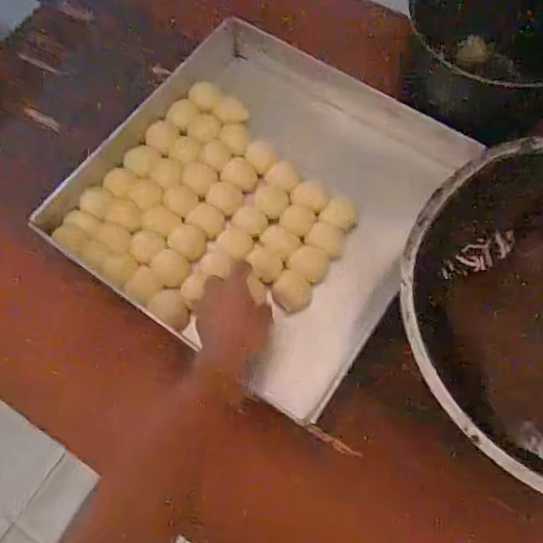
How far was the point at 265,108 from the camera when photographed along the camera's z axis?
71.9 centimetres

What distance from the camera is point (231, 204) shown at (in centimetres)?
65.4

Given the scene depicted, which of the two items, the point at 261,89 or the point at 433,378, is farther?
the point at 261,89

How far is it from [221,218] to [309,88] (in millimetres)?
245

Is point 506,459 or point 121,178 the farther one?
point 121,178

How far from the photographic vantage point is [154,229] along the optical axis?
2.073 feet

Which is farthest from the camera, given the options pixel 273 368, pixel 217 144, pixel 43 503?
pixel 217 144

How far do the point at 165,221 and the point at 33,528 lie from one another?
0.37m

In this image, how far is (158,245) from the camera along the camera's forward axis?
0.63 meters

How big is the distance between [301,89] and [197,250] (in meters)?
0.29

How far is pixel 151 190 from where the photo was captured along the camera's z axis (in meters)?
0.65

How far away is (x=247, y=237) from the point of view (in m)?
0.63

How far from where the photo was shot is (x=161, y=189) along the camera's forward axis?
0.65 meters

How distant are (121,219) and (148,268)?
0.07m

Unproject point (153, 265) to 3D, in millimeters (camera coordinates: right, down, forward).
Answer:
(-148, -7, 620)

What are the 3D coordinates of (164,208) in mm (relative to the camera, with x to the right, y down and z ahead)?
(-139, -81, 642)

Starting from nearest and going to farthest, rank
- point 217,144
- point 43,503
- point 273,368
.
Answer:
point 43,503, point 273,368, point 217,144

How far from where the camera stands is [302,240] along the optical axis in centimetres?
63.0

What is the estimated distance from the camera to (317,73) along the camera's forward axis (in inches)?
28.49

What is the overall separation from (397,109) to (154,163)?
0.35m

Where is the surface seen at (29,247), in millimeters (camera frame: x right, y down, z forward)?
(-261, -26, 532)

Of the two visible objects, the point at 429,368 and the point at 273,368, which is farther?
the point at 273,368

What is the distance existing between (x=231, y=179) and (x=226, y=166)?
20 mm
